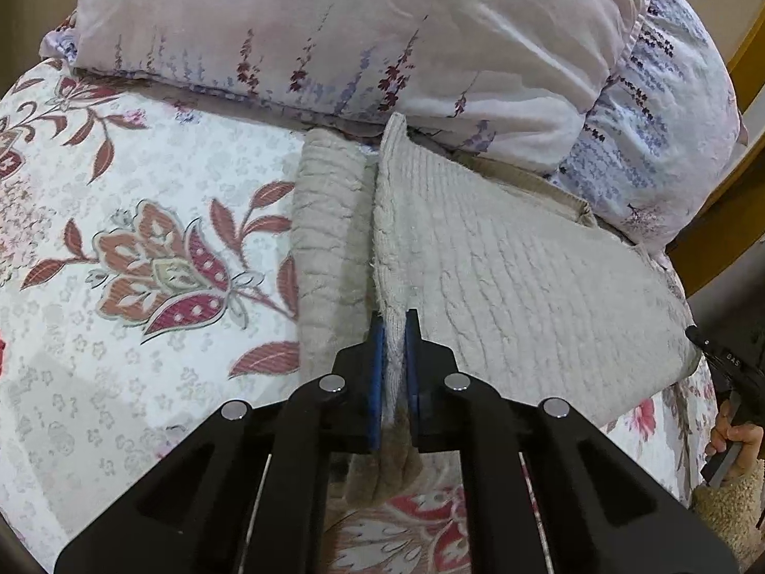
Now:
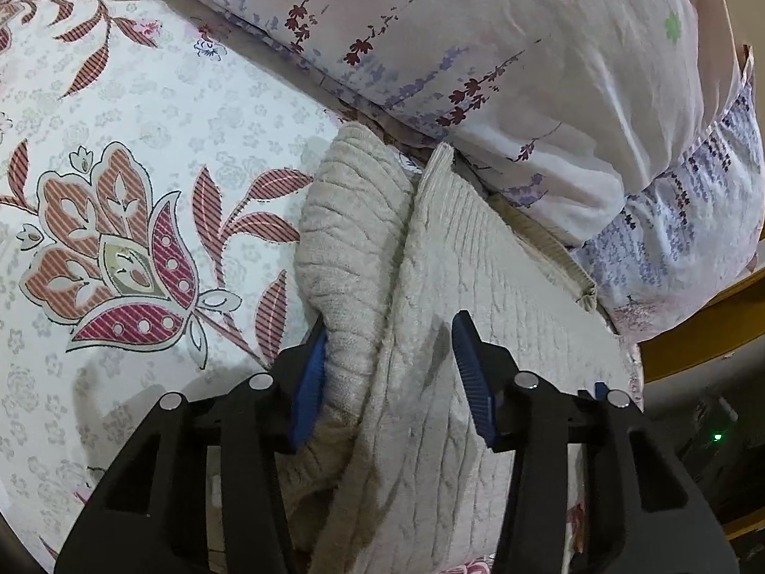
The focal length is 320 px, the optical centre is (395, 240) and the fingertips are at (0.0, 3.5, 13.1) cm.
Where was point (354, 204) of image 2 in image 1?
[326, 184]
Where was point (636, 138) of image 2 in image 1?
[560, 58]
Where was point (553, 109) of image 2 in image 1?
[467, 64]
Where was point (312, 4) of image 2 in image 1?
[251, 58]
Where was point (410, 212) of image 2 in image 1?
[375, 176]
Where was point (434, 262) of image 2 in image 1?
[402, 204]
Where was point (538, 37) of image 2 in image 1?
[424, 14]
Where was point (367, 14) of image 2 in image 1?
[293, 50]
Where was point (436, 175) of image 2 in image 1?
[391, 139]
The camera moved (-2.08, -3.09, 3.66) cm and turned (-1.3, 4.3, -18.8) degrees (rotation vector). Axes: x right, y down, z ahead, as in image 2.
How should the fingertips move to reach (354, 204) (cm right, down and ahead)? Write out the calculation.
In image 1: (326, 184)
Lens distortion: small
Without the rotation = (326, 184) rotated by (1.3, -4.3, 18.8) degrees = (324, 152)
Parallax in y = 152 - 204 = -52 px
Pixels from centre = 152 - 240 = -88 px
Depth = (focal length * move down - pixels from centre * move ahead) / parallax = (320 * (-3.09) - (-88) * 3.66) / (-52) = (-988.8 - (-322.08)) / (-52) = -666.72 / (-52) = 12.8 cm
Right of the camera = (x - centre x) * depth / focal length = (354 - 395) * 12.8 / 320 = -1.6 cm
Down from the camera = (y - centre y) * depth / focal length = (204 - 240) * 12.8 / 320 = -1.4 cm
Offset = (right, down, depth) - fingertips = (-1.6, -1.4, 12.8) - (0.0, 3.5, 13.1) = (-1.6, -4.9, -0.3) cm
Would closing now pinch that exact spot? no
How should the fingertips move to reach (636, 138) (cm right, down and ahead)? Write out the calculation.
In image 1: (560, 58)
Lens distortion: too large to triangulate
Estimated depth ≈ 18.5 cm
Right of the camera ≈ 18.6 cm
Down from the camera ≈ -7.9 cm
Offset = (right, down, depth) - fingertips = (18.6, -7.9, 18.5) - (0.0, 3.5, 13.1) = (18.6, -11.4, 5.4) cm
Would closing now pinch that exact spot? no
